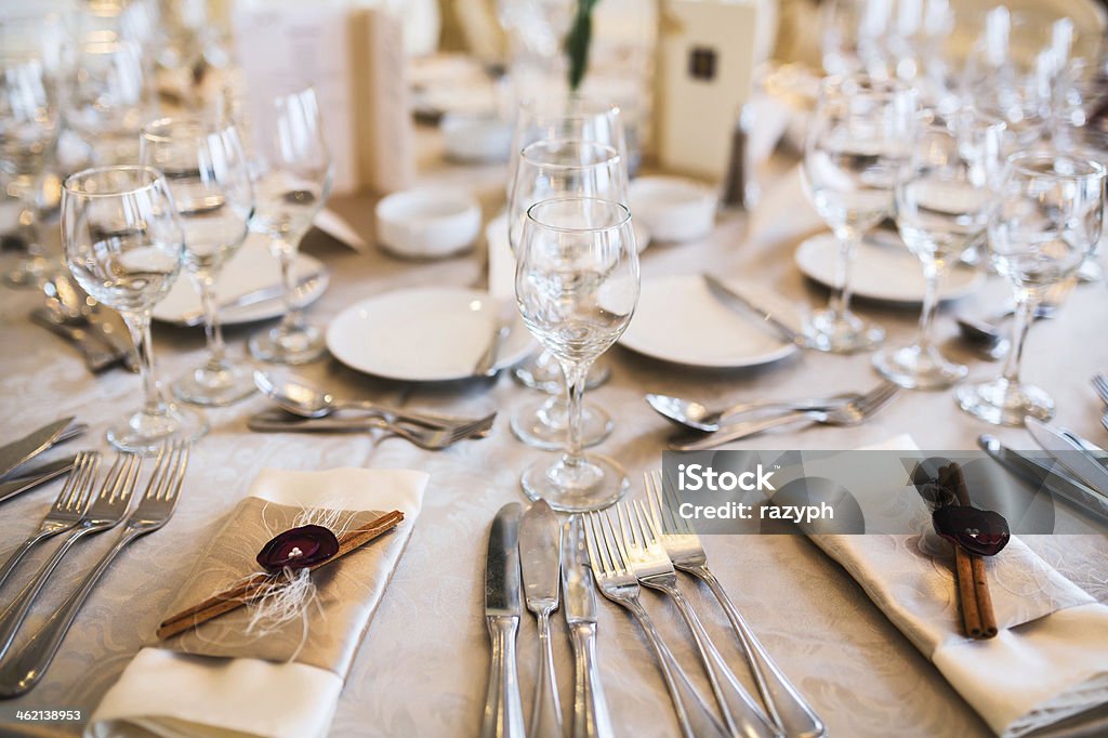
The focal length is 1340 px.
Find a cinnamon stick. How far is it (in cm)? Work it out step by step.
Position in the image: (266, 581)
Endpoints: (157, 634), (404, 514)
Size in pixels = sqrt((404 - 157)**2 + (634 - 514)**2) = 275 px
True size ~ 12.5 cm
Distance = focal length * true size / size in pixels = 1340 * 12.5 / 275 = 60.9 cm
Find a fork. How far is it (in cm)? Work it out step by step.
Position in the image: (664, 582)
Endpoints: (620, 502), (755, 735)
Size in pixels = sqrt((755 - 620)**2 + (735 - 502)**2) = 269 px
True size ~ 12.7 cm
Distance = focal length * true size / size in pixels = 1340 * 12.7 / 269 = 63.3 cm
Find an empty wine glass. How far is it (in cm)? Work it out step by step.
Position in the image: (578, 326)
Endpoints: (575, 510), (578, 197)
Size in pixels = sqrt((578 - 575)**2 + (510 - 197)**2) = 313 px
True size ~ 15.9 cm
Distance = focal length * true size / size in pixels = 1340 * 15.9 / 313 = 68.1 cm
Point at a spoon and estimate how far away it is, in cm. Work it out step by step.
Position in the image: (327, 403)
Endpoints: (254, 382), (469, 422)
Size in pixels = sqrt((469 - 254)**2 + (422 - 382)**2) = 219 px
True size ~ 13.1 cm
Distance = focal length * true size / size in pixels = 1340 * 13.1 / 219 = 80.2 cm
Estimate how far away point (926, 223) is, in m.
0.839
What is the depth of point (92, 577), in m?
0.643
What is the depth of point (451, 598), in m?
0.646
